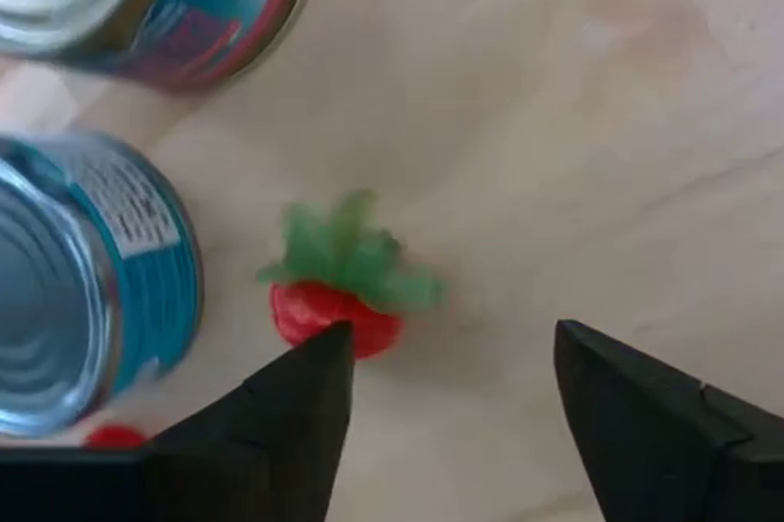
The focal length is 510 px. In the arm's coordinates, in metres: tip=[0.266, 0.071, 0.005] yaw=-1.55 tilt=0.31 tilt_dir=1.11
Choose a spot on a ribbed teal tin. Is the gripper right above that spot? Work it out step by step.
Ribbed teal tin: pixel (36, 283)
Spot straight below the gripper: (473, 309)
Offset right in the image ≈ -0.106 m
Offset up in the image ≈ 0.007 m
Image right, in the arm's axes = (cos(yaw), sin(yaw)) = (cos(-1.55), sin(-1.55)) = (0.021, -1.000)
Image up, in the arm's axes = (-sin(yaw), cos(yaw)) = (1.000, 0.021)
Move = offset right * image right + offset up * image up = -0.106 * (0.021, -1.000) + 0.007 * (1.000, 0.021) = (0.005, 0.106) m
Goal = tip + move = (0.266, 0.071) + (0.005, 0.106) = (0.271, 0.177) m
Length of the move = sqrt(0.005^2 + 0.106^2) = 0.106 m
Lined up (within 0.02 m)? 0.106 >= 0.02, so no
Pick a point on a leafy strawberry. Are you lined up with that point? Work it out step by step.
Leafy strawberry: pixel (336, 291)
Spot straight below the gripper: (473, 309)
Offset right in the image ≈ -0.034 m
Offset up in the image ≈ 0.004 m
Image right, in the arm's axes = (cos(yaw), sin(yaw)) = (cos(-1.55), sin(-1.55)) = (0.021, -1.000)
Image up, in the arm's axes = (-sin(yaw), cos(yaw)) = (1.000, 0.021)
Move = offset right * image right + offset up * image up = -0.034 * (0.021, -1.000) + 0.004 * (1.000, 0.021) = (0.003, 0.034) m
Goal = tip + move = (0.266, 0.071) + (0.003, 0.034) = (0.269, 0.105) m
Length of the move = sqrt(0.003^2 + 0.034^2) = 0.034 m
Lined up (within 0.02 m)? 0.034 >= 0.02, so no
